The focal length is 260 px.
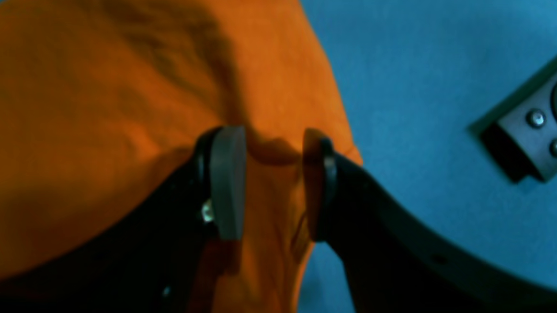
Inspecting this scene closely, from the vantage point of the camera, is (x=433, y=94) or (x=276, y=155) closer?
(x=276, y=155)

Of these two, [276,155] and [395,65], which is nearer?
[276,155]

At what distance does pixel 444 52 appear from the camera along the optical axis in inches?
5.80

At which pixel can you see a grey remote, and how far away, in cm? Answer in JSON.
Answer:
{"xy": [539, 126], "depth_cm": 13.3}

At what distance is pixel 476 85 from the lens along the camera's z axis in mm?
146

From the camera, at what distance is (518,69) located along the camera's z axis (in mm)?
145

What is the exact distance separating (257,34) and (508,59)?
13.7 centimetres

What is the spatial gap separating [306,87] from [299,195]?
0.051 metres

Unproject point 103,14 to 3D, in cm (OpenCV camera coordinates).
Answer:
(-9.3, -7.6, 13.7)

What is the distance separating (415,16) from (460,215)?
0.368 feet

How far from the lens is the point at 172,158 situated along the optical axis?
126 mm

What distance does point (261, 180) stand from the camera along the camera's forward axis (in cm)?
12.2

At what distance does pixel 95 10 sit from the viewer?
139mm

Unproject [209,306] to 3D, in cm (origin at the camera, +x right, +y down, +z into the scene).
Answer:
(-3.2, 7.0, 12.0)

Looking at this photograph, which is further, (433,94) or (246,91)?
(433,94)

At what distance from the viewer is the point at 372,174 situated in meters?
0.146

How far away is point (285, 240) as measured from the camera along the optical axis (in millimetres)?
118

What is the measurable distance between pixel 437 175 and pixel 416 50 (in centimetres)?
7.1
